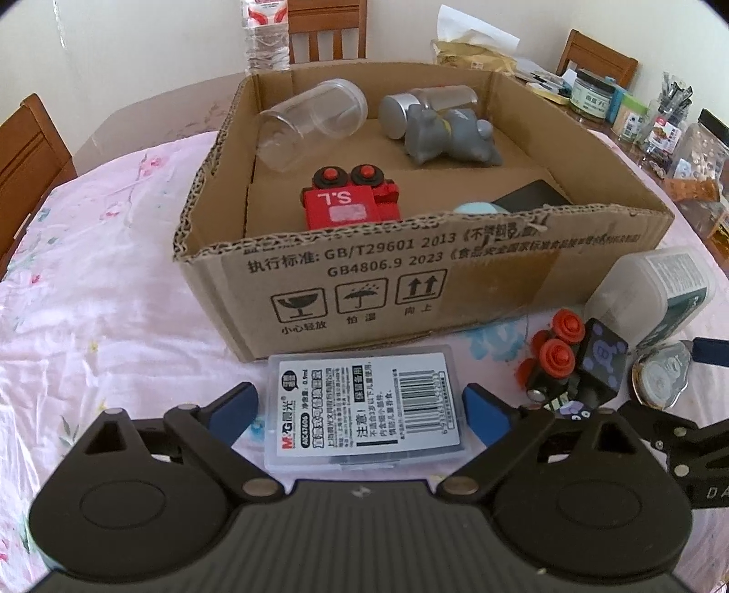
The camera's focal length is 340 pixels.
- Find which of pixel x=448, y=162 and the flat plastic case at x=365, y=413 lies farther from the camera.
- Pixel x=448, y=162.
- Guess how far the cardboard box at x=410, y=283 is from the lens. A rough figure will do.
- Approximately 0.13 m.
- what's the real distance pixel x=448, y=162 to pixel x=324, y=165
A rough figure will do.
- Approximately 0.10 m.
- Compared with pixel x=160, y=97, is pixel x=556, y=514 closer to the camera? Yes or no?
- Yes.
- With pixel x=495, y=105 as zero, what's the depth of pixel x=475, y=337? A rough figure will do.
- Approximately -0.12 m.
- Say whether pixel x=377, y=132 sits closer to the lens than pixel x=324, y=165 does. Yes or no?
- No.
